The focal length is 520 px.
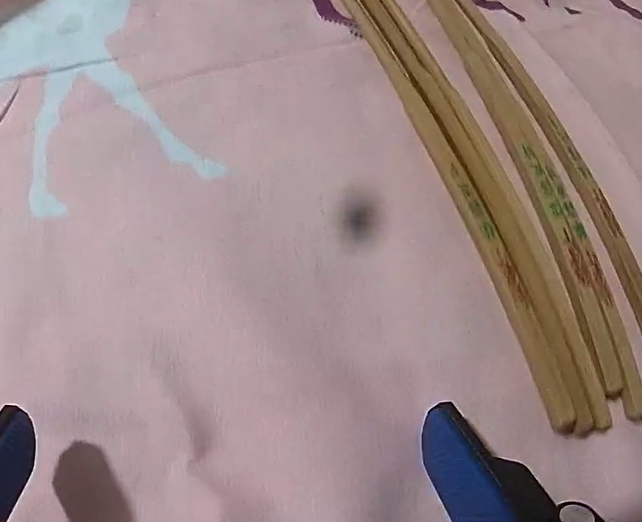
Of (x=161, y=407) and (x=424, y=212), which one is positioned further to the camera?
(x=424, y=212)

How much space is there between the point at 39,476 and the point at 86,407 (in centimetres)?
2.3

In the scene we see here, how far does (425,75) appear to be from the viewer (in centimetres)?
17.7

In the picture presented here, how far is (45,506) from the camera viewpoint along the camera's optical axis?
0.346ft

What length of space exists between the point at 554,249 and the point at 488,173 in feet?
0.104

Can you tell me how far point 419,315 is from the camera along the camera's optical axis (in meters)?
0.136

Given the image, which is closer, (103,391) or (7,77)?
(103,391)

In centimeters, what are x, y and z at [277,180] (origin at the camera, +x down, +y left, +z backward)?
(-2.4, 1.3, -15.4)

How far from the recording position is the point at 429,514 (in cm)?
11.2

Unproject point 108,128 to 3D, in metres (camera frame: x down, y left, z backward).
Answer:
(-0.046, 0.071, -0.162)

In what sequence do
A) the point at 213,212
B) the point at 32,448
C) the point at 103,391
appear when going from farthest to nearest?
1. the point at 213,212
2. the point at 103,391
3. the point at 32,448

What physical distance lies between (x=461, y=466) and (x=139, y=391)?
0.260ft

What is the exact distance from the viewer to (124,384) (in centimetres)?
12.3

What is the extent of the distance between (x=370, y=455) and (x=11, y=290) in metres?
0.111

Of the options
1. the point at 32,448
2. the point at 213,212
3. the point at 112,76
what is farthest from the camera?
the point at 112,76

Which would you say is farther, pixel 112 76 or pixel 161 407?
pixel 112 76

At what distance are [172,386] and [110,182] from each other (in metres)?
0.070

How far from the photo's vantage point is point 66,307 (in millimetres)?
132

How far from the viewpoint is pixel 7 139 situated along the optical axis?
0.523 ft

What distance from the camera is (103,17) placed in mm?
191

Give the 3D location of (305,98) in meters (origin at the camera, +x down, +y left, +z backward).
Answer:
(-0.055, 0.004, -0.171)

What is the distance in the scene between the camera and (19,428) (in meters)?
0.095

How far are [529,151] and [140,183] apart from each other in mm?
127
